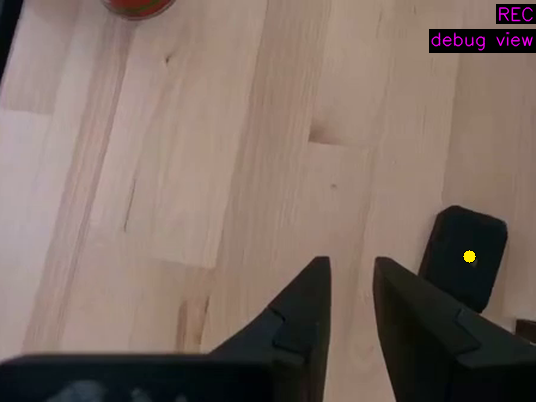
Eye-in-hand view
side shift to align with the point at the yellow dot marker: 8.0 cm to the right.
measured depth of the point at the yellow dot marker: 23.0 cm.
